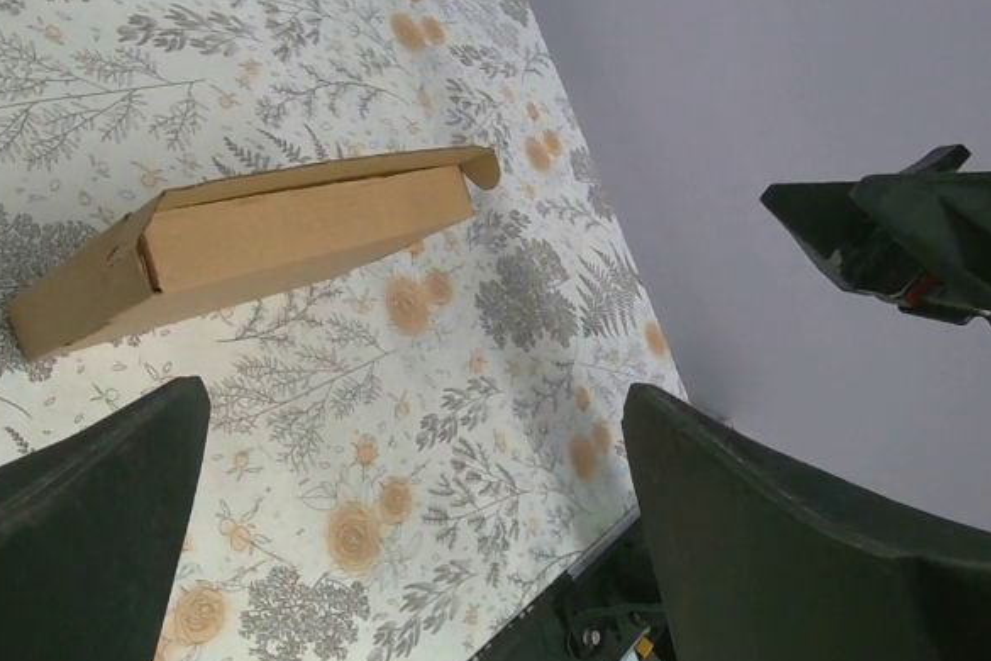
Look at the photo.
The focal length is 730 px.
- What's the sideways correction so the jaws line up with the box at (232, 241) (cm)? Answer in JSON. Count right as positive.
- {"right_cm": -7.5}
- Along the approach vector, what's the offset from the TCP to the box at (232, 241) (cm)? Answer in JSON.
- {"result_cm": 11.9}
